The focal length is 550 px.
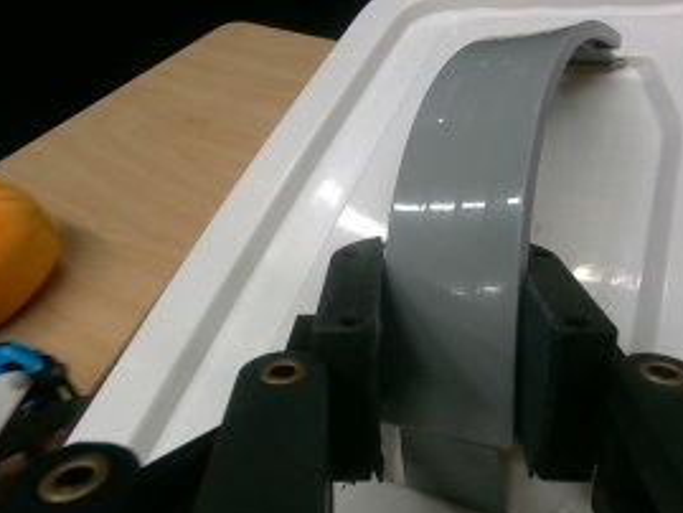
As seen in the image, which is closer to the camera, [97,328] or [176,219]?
[97,328]

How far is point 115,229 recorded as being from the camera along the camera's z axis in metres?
0.488

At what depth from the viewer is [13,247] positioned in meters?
0.405

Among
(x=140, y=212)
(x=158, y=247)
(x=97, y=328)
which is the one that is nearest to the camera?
(x=97, y=328)

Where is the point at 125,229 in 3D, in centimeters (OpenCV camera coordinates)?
(-18.3, -2.3, 48.5)

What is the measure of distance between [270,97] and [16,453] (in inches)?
16.24

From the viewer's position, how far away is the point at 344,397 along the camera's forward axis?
0.079 metres

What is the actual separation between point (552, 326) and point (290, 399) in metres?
0.036

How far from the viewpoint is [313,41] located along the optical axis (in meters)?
0.675

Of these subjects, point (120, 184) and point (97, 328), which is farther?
point (120, 184)

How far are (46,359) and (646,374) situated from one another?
395mm

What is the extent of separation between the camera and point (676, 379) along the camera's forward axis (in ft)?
0.226

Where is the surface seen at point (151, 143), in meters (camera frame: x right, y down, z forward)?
(-0.191, -0.114, 0.573)

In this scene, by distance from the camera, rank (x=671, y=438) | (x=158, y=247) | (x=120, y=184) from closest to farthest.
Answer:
(x=671, y=438)
(x=158, y=247)
(x=120, y=184)

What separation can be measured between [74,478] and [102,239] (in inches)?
17.83

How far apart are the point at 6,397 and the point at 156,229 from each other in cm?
25.2

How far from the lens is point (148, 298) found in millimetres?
423

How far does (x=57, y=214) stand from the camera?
1.700 ft

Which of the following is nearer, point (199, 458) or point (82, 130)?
point (199, 458)

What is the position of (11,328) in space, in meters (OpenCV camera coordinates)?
(-0.245, 0.054, 0.427)

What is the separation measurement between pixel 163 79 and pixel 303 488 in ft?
2.245

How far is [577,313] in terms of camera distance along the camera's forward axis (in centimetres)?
7.6

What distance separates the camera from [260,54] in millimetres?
673
